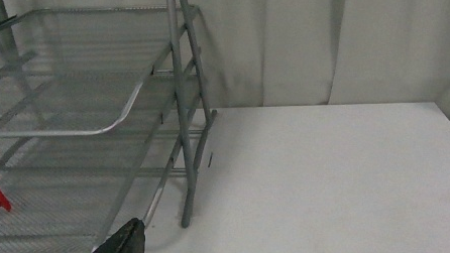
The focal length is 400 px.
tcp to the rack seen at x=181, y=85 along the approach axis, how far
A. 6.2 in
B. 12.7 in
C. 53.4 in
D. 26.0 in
B
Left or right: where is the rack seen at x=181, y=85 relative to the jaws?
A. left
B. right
A
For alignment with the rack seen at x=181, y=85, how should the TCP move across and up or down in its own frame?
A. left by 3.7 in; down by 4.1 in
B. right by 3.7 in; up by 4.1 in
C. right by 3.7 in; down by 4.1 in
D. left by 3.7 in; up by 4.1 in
A
